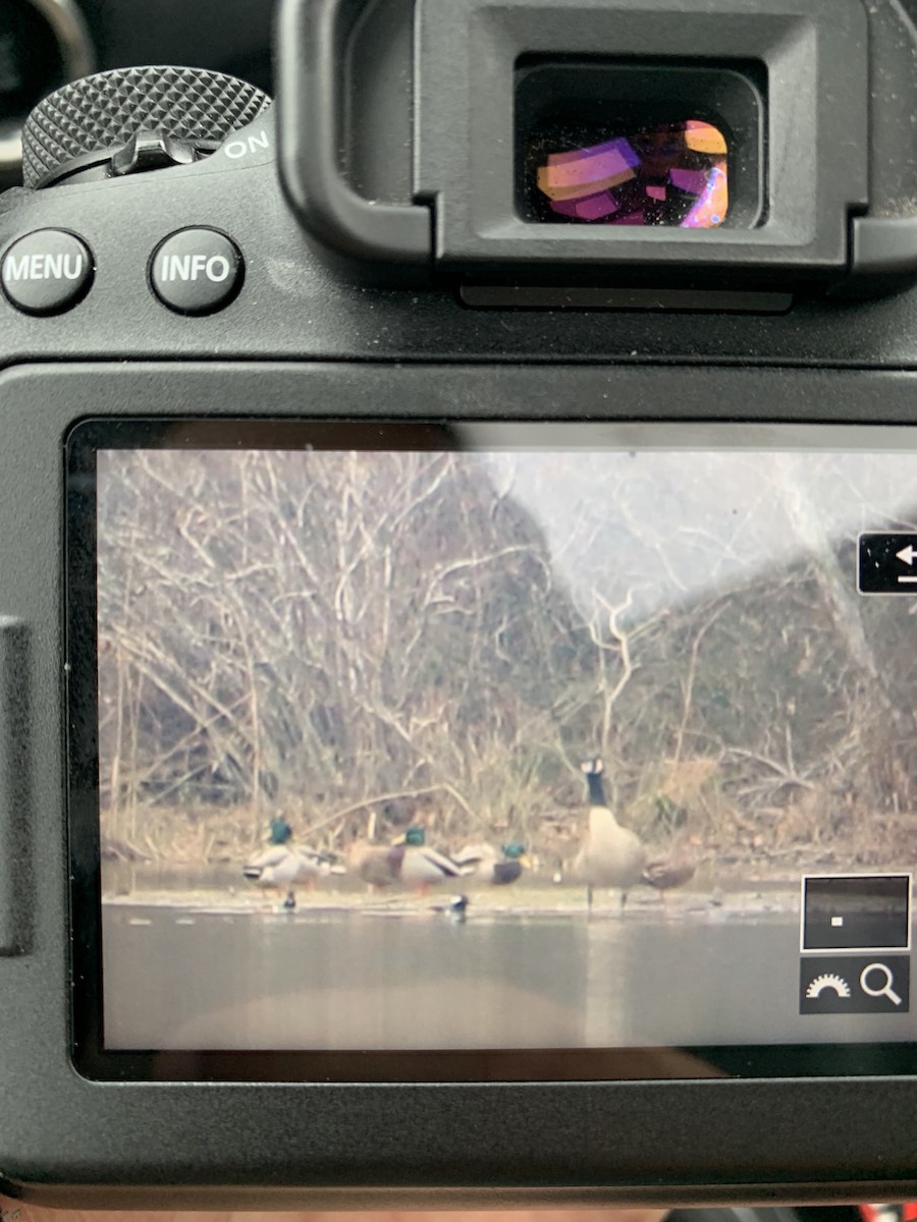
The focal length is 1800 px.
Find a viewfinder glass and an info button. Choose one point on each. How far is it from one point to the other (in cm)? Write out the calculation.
Viewfinder glass: at (635, 175), depth: about 13.3 cm
Info button: at (196, 271), depth: about 13.5 cm
Difference across the image: about 3.3 cm
Depth difference = 13.5 - 13.3 = 0.2 cm
Distance = sqrt(difference across the image^2 + depth difference^2) = sqrt(3.3^2 + 0.2^2) = 3.3 cm
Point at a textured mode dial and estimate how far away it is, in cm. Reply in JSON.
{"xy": [132, 112], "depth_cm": 14.3}
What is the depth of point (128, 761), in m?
0.136
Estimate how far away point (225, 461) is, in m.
0.136
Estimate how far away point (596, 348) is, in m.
0.137
